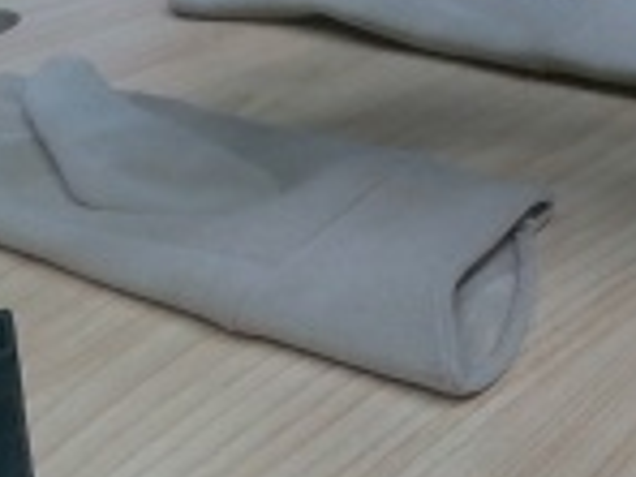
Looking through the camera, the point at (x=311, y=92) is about 34.7 centimeters away.
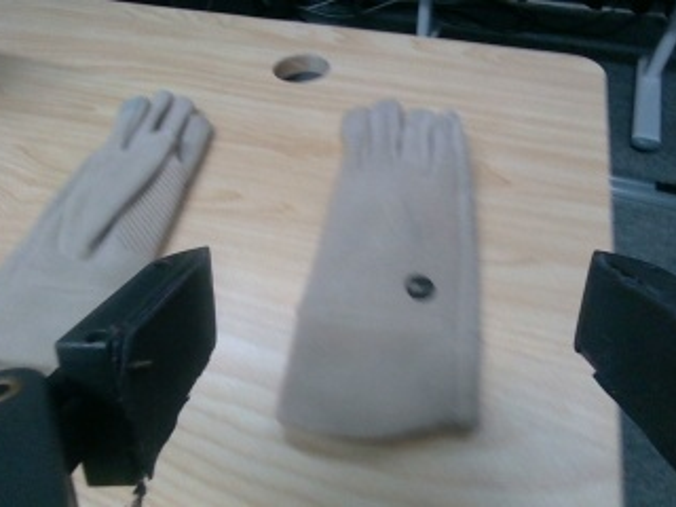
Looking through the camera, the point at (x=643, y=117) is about 124.5 centimeters away.
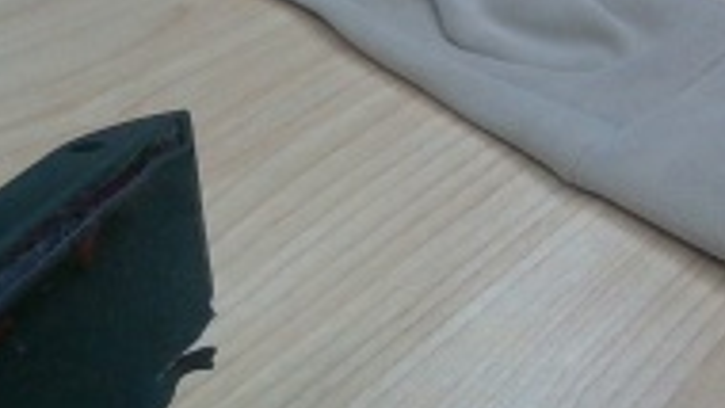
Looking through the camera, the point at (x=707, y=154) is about 19.5 centimeters away.
